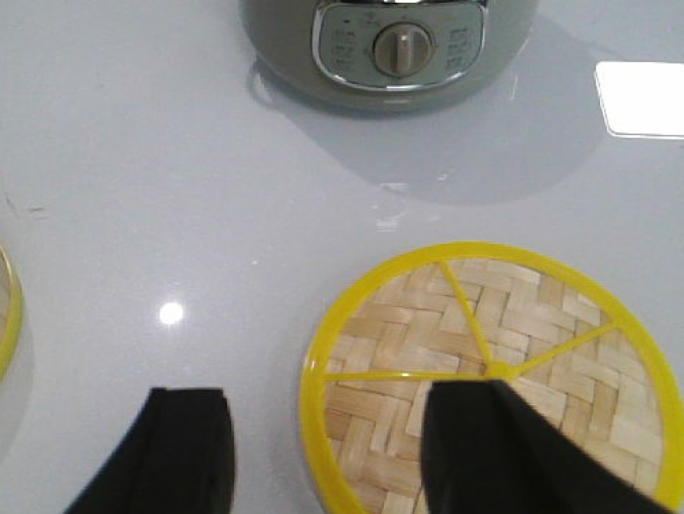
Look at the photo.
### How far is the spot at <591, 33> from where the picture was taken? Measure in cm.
About 62.0 centimetres

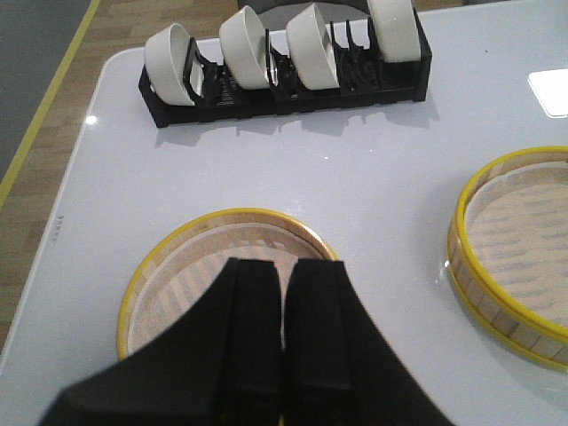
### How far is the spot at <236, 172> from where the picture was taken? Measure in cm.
About 59.2 centimetres

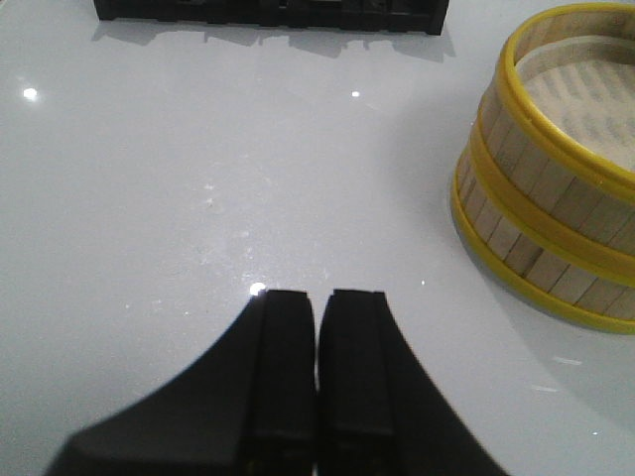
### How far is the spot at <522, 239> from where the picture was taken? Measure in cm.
About 33.2 centimetres

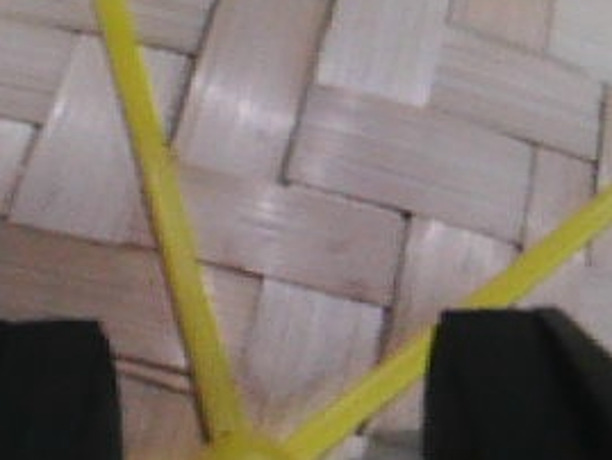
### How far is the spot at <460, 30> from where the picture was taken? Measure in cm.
About 15.8 centimetres

